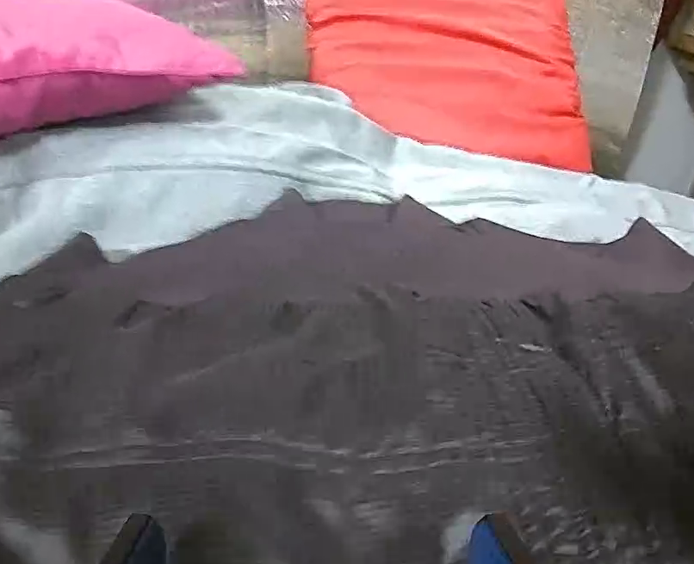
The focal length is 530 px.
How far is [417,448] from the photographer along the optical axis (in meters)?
0.162

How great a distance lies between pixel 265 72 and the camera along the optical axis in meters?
0.804

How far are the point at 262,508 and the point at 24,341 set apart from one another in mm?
136

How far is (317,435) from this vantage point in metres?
0.163

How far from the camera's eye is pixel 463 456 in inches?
6.36

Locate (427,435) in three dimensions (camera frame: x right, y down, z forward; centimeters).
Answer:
(2.7, 4.9, 16.8)

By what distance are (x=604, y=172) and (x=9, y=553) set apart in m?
1.024

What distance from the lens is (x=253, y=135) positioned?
0.418 m

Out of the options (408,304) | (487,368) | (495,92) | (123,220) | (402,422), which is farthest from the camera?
(495,92)

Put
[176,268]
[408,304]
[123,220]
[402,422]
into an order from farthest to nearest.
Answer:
[123,220] > [176,268] > [408,304] > [402,422]

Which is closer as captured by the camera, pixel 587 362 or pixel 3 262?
pixel 587 362

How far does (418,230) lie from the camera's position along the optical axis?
0.355 metres

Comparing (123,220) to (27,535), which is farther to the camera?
(123,220)

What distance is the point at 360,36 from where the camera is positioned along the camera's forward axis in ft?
2.110

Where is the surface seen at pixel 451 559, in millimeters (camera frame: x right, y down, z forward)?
(30, 75, 131)

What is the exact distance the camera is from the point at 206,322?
0.717ft

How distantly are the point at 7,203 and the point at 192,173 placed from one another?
0.478ft

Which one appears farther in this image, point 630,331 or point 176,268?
point 176,268

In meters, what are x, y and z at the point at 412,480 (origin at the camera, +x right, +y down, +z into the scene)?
(0.020, 0.059, 0.151)

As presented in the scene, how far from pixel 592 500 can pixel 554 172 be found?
0.477 meters

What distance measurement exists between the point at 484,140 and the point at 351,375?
50.5cm

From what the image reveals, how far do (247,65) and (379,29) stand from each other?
0.818 feet

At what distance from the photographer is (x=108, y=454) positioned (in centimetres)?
15.1
